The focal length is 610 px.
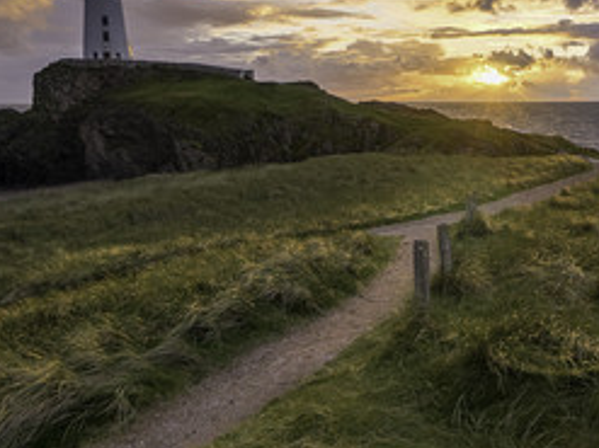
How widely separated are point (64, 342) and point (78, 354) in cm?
89

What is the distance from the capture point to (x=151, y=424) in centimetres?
865

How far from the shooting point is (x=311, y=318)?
12193mm

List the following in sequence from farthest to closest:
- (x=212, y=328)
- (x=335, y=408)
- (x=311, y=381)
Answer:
(x=212, y=328)
(x=311, y=381)
(x=335, y=408)

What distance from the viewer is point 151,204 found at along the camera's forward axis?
103ft

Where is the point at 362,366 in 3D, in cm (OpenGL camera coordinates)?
(100, -212, -914)

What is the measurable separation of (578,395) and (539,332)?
4.50ft

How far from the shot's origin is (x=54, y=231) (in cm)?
2810

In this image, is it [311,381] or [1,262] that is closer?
[311,381]

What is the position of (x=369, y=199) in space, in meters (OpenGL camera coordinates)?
(3.75, 1.24, -31.01)

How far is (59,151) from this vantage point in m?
73.2

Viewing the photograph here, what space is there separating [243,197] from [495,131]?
40214 millimetres

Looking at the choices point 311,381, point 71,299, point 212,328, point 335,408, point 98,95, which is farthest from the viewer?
point 98,95

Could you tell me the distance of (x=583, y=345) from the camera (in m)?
6.86

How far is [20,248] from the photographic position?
25.5 metres

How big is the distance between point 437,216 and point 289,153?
40.0m

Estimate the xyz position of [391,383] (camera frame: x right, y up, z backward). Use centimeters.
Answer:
(128, -215, -817)

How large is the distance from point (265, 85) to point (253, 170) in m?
42.0

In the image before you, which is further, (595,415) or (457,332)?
(457,332)

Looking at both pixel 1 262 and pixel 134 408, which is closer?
pixel 134 408

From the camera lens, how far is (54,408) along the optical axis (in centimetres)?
862

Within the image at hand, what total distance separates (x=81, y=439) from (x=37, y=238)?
20180mm

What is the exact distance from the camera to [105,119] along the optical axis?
69.3 meters
